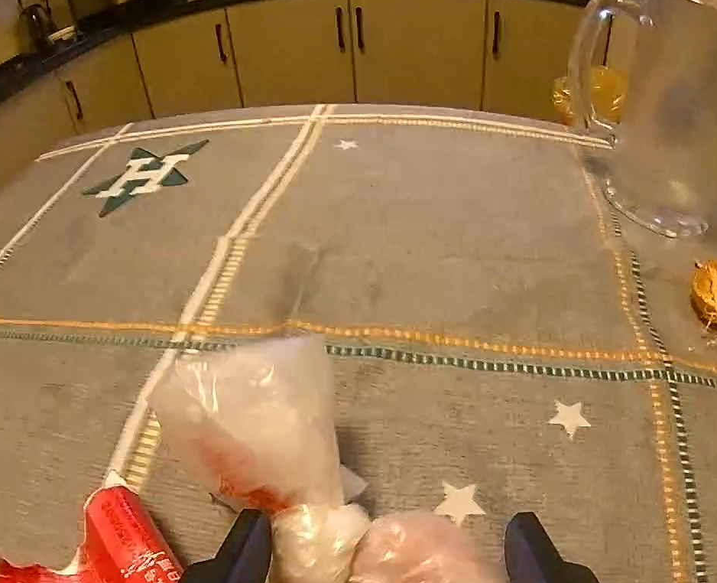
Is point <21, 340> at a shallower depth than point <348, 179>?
Yes.

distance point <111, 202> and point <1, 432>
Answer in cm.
Roughly 19.0 centimeters.

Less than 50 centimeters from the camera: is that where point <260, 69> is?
No.

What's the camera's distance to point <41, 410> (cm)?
Roughly 17.3 centimeters.

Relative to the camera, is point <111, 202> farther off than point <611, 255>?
Yes.

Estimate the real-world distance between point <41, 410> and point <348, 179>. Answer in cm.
Roughly 21.3 centimeters.

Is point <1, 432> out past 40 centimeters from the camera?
No.

